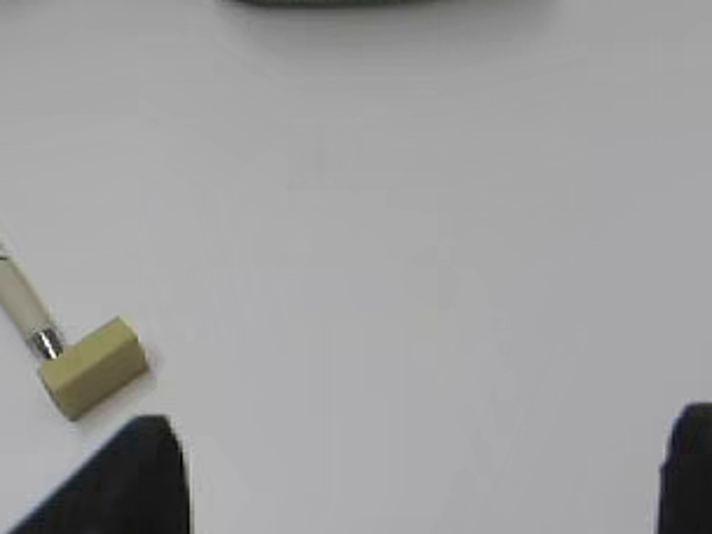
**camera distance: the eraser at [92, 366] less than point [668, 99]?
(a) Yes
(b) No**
(a) Yes

